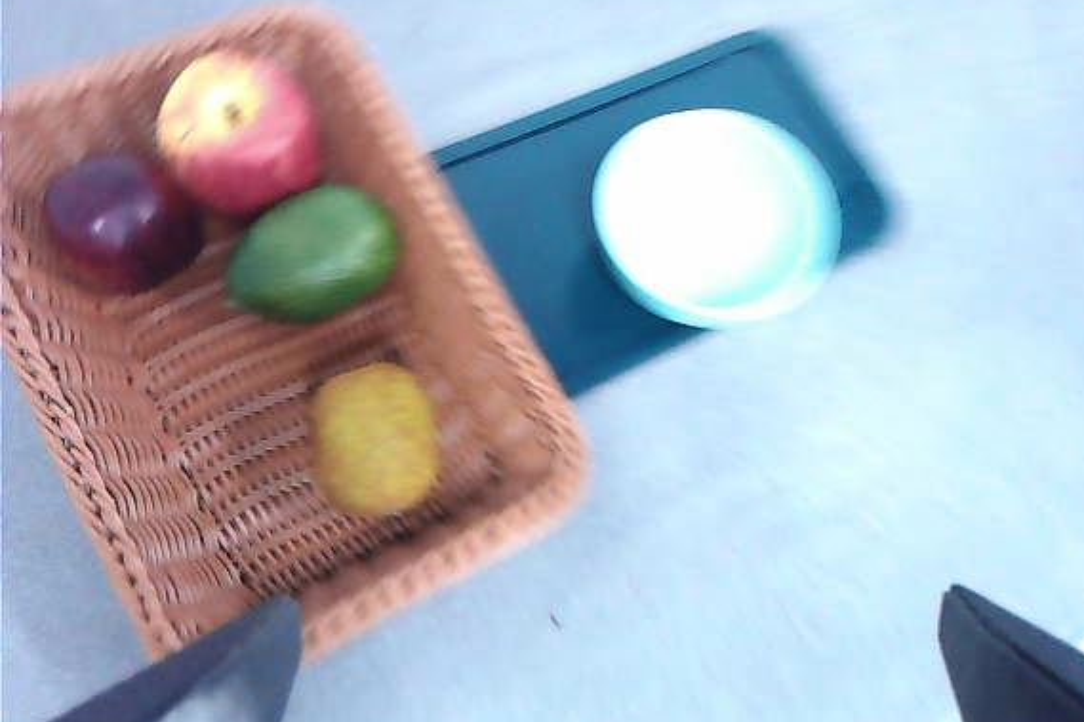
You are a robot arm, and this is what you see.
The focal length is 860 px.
1. How broad is the green fruit @ (313, 250), in centimeters? Just the number.
5.6
2. Across, is the dark purple fruit @ (119, 214) bigger than 8cm?
no
3. Would the golden fruit make it through a 13cm-wide passage?
yes
4. Find the real distance, not the image one, between the red apple @ (239, 128) and the wicker basket @ (172, 503). I need it in centimeters. Just the number.
17.2
5. Work out how long the green fruit @ (313, 250) is. I need it in centimeters. Just the number.
8.3
